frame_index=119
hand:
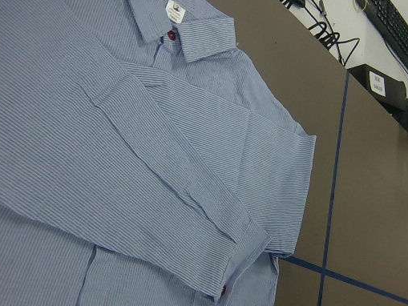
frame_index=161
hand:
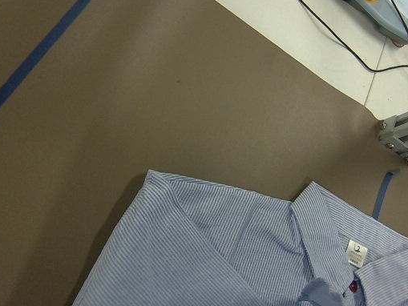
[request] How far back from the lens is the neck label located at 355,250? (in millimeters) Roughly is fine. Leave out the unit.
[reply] 413
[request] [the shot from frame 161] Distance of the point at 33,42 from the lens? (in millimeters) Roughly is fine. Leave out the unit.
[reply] 347
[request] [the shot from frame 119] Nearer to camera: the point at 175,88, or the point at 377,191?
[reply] point at 175,88
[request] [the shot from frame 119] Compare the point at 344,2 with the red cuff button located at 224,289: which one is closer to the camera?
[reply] red cuff button located at 224,289
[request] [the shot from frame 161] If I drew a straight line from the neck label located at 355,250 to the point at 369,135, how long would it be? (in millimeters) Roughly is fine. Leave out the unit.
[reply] 149
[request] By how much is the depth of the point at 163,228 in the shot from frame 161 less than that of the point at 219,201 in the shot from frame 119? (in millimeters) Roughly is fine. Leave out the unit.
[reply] 136
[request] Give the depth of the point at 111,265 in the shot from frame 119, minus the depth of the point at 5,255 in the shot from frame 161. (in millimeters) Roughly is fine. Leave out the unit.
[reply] 80
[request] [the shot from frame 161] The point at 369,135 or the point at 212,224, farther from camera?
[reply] point at 369,135
